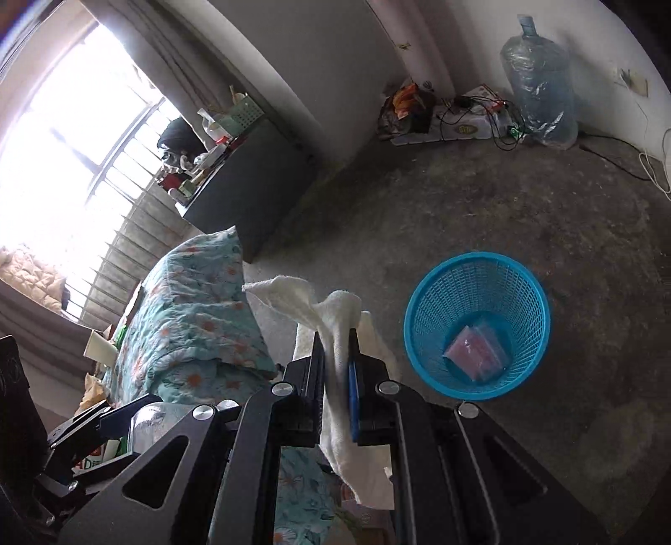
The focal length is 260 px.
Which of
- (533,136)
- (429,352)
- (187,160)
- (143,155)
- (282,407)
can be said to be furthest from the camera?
(143,155)

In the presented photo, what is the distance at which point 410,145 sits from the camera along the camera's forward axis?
0.977 m

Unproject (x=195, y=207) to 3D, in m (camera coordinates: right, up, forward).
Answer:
(-0.564, 0.286, 0.925)

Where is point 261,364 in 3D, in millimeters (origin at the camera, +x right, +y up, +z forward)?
(-123, -150, 417)

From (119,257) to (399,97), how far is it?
249.4 centimetres

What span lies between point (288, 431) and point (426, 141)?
43.92 inches

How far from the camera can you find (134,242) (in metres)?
1.838

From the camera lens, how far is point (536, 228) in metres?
0.545

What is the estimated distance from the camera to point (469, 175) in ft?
2.455

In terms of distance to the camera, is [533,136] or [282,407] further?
[533,136]

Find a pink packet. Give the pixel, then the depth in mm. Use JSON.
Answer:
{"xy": [474, 352], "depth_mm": 481}

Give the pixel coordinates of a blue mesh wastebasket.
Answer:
(478, 327)

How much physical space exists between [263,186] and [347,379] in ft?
3.686

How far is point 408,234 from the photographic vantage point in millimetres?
785

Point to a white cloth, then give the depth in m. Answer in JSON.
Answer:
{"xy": [336, 336], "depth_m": 0.106}

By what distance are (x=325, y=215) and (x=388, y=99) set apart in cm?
58.9

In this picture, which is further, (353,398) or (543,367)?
(543,367)

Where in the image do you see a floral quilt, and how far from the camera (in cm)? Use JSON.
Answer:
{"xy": [197, 306], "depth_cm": 40.7}

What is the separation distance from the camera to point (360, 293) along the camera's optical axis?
782 mm

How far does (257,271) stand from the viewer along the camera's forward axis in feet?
3.725

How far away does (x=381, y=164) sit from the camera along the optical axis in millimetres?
1016
